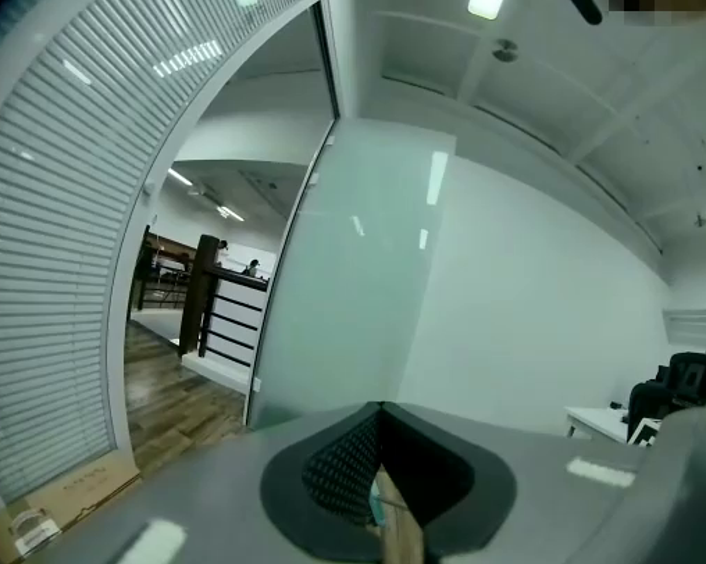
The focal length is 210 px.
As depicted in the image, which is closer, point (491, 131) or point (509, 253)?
point (509, 253)

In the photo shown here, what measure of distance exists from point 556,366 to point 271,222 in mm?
5413

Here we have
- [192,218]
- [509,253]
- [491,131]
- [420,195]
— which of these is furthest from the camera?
[192,218]

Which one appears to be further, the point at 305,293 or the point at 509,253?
the point at 509,253

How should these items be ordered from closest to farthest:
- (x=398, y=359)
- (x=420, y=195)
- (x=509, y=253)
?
(x=398, y=359) < (x=420, y=195) < (x=509, y=253)

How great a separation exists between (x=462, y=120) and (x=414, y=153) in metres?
1.22

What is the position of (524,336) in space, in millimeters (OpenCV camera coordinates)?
(1375, 427, 1318)

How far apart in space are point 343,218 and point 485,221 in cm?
115.3

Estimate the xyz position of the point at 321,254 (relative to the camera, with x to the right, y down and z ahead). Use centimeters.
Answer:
(-18.8, -16.3, 126.0)

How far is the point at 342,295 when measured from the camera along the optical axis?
3.939 feet

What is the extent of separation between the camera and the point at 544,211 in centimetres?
144.3

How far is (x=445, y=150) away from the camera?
123.9 centimetres

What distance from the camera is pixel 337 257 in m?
1.24

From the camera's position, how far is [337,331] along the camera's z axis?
117.5 centimetres

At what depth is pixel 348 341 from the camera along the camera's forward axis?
1.16 metres

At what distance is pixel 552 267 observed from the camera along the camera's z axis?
1.36 meters

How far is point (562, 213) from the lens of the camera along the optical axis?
142.0 cm

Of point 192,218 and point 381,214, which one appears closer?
point 381,214

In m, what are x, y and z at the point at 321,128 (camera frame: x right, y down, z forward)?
(-0.349, -1.571, 1.915)

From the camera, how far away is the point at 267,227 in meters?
4.68

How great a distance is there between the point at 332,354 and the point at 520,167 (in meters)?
2.44

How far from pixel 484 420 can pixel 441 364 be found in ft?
2.11

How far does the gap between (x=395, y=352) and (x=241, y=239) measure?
4881mm
